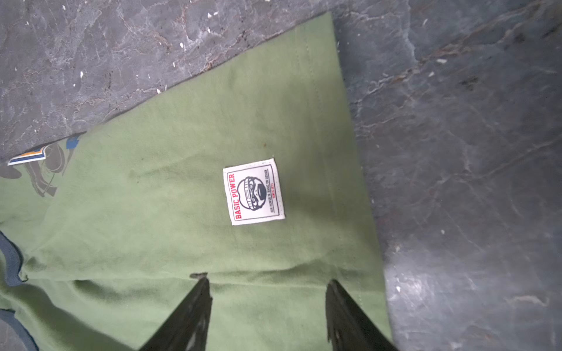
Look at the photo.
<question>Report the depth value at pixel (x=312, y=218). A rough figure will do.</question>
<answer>Close to 135 millimeters.</answer>
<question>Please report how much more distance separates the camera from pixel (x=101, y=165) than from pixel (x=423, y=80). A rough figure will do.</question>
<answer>80 millimeters more distance.</answer>
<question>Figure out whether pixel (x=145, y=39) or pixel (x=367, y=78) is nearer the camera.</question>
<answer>It's pixel (x=367, y=78).</answer>
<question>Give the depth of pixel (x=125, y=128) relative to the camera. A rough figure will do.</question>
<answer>Looks like 182 millimeters.</answer>
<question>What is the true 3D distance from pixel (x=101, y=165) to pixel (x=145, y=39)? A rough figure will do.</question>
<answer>118 millimeters or so.</answer>
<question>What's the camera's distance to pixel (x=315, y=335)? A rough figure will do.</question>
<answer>Close to 139 millimeters.</answer>
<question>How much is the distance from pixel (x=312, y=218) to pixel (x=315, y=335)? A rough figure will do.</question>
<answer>It's about 79 millimeters.</answer>
